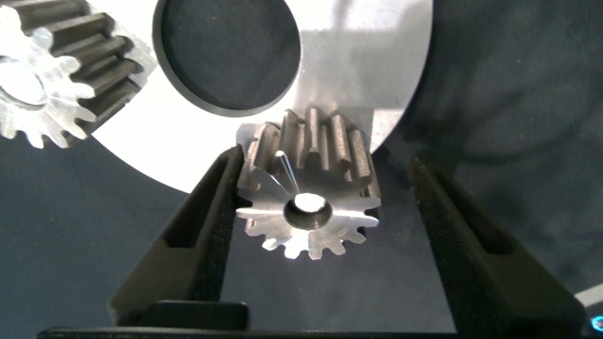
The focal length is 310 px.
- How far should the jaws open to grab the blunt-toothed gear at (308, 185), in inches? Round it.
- About 2 in
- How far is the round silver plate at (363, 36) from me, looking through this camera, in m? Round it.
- About 0.10 m
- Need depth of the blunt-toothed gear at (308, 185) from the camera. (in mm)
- About 101 mm
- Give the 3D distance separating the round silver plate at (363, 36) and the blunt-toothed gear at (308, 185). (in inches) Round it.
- About 2 in
